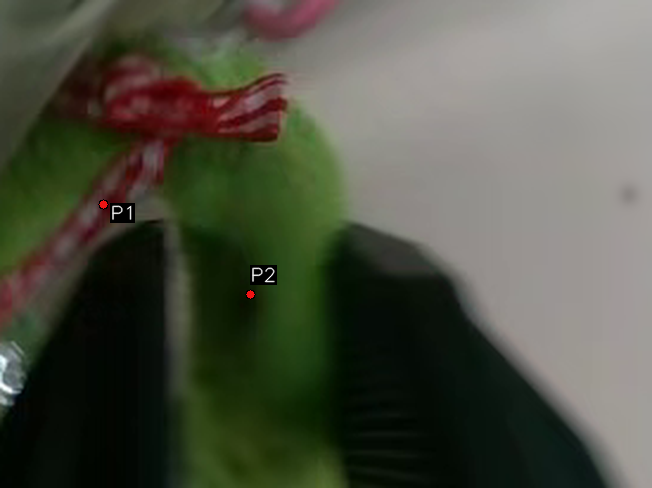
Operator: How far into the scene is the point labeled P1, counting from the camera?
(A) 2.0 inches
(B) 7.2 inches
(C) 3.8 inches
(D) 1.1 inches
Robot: C
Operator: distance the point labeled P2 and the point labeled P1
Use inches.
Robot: 0.7 inches.
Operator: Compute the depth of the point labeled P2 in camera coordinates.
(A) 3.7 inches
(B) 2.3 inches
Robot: A
